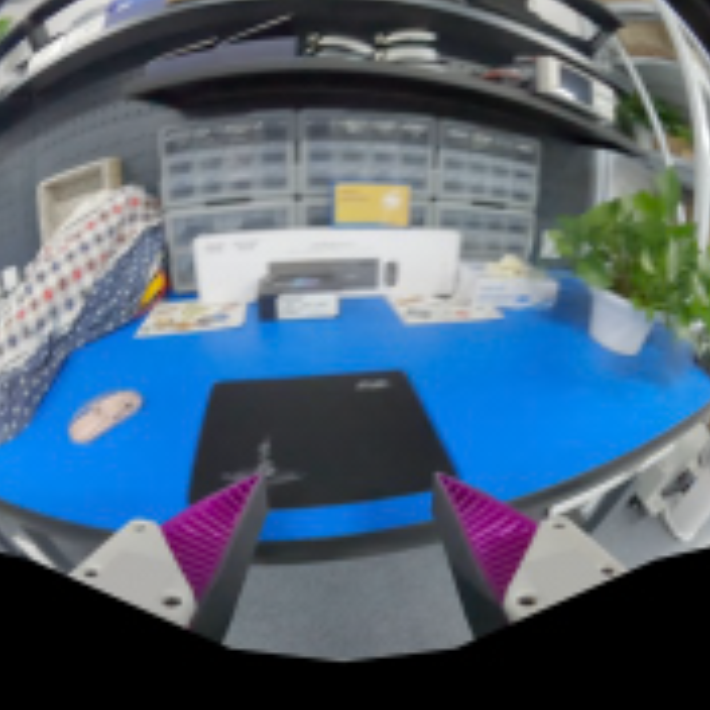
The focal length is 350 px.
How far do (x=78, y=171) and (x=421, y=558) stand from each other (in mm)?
1514

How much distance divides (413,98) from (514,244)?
0.446 metres

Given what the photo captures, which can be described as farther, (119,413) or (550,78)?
(550,78)

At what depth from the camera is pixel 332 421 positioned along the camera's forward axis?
1.301 feet

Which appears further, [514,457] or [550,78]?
[550,78]

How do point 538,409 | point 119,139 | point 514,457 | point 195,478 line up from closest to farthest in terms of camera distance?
point 195,478 < point 514,457 < point 538,409 < point 119,139

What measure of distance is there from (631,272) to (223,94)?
0.931 m

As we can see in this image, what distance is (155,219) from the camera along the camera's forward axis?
645 mm

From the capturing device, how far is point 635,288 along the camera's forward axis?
1.520ft

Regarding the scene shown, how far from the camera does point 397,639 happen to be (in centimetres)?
75.8

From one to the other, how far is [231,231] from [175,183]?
0.554 ft

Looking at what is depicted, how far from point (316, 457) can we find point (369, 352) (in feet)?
0.734

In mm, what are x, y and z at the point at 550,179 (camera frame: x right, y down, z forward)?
(600, -523, 850)

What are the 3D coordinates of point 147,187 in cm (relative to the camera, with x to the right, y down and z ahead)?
(-53.6, -43.0, 72.1)

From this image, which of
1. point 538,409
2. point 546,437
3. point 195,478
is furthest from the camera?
point 538,409

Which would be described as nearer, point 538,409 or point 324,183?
point 538,409

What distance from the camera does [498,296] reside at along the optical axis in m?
0.689

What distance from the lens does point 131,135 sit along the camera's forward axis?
25.01 inches

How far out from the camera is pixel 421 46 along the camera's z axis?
0.500 m

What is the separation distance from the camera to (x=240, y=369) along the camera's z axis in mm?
487

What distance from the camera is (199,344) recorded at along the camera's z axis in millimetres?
543

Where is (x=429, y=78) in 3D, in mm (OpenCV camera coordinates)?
(133, -471, 455)

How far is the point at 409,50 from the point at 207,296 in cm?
66.9
